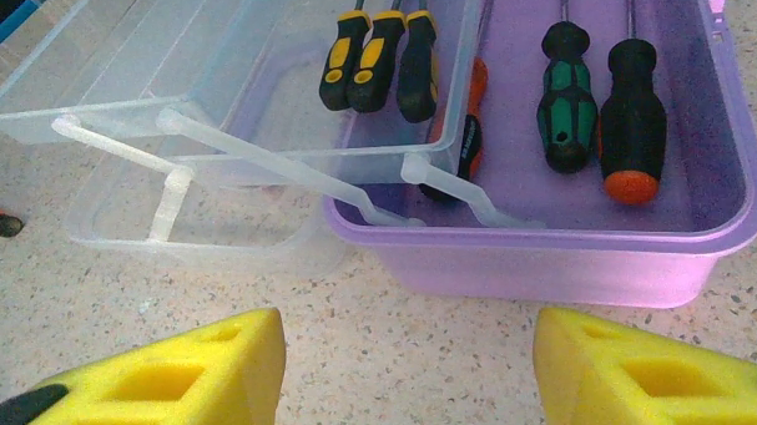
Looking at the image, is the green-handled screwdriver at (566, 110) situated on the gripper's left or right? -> Right
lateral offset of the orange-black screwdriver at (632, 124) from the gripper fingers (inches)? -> Right 4.1 in
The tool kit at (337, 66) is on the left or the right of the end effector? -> Left
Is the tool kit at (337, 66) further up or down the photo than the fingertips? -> Up
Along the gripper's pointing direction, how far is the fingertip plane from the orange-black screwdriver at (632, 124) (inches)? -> 5.5 in
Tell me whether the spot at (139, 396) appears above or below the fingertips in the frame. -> Below
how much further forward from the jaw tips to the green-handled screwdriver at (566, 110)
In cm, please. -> 15.9 cm
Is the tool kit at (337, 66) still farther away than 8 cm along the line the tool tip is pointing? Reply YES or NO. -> YES
